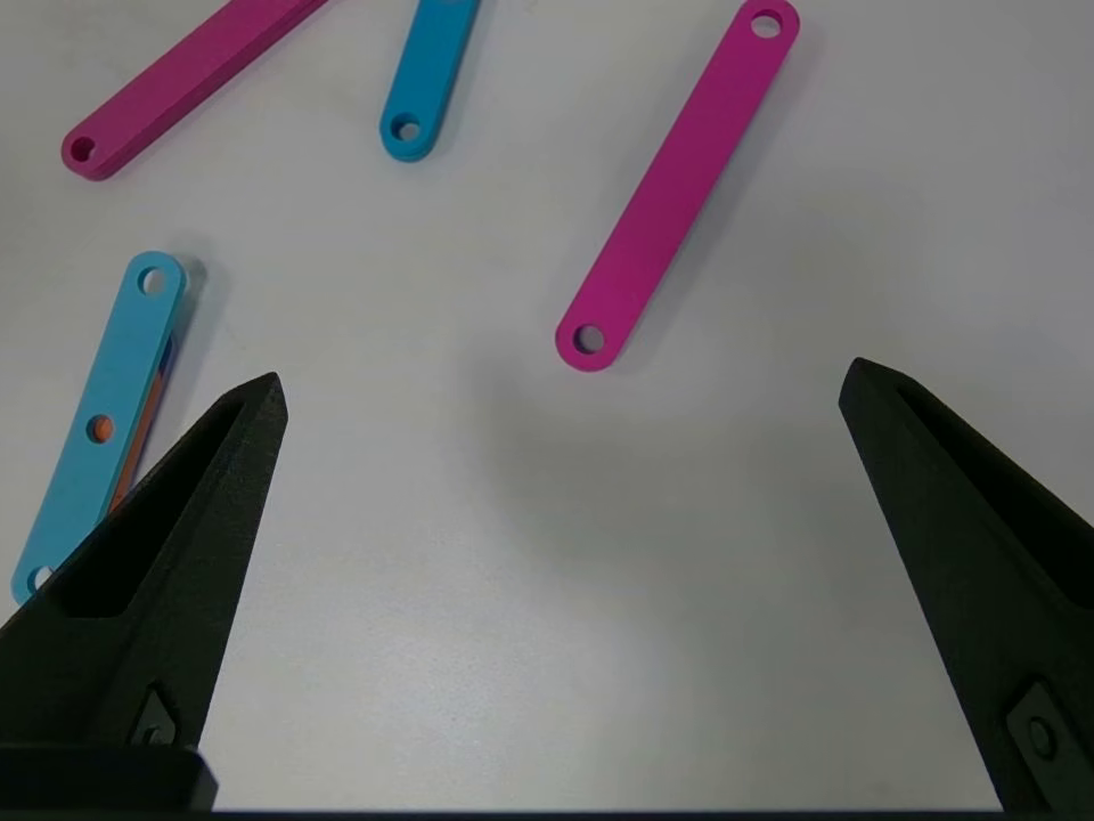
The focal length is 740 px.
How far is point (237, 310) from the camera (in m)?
0.25
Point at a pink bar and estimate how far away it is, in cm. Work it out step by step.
Pixel: (726, 98)
Opposite edges: (649, 167), (707, 200)
Size in pixels = sqrt((707 - 649)^2 + (200 - 167)^2) = 67 px
Physical size ≈ 2.0 cm
Distance from the camera = focal length * physical size / size in pixels = 740 * 2.0 / 67 = 22.1 cm
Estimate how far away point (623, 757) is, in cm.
21.4
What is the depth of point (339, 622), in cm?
22.9
